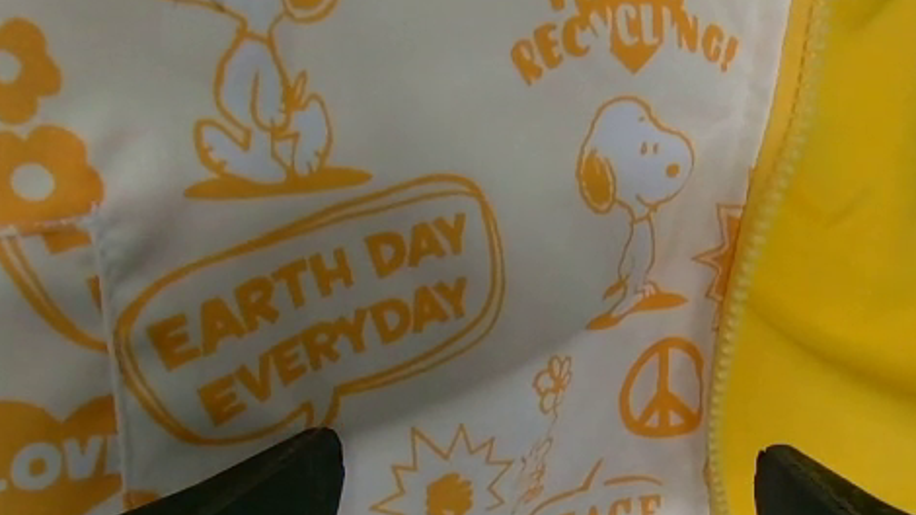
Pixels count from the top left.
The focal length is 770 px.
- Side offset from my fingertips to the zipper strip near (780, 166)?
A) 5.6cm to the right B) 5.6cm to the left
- A)
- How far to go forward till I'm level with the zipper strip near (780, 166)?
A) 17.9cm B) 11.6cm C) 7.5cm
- C)
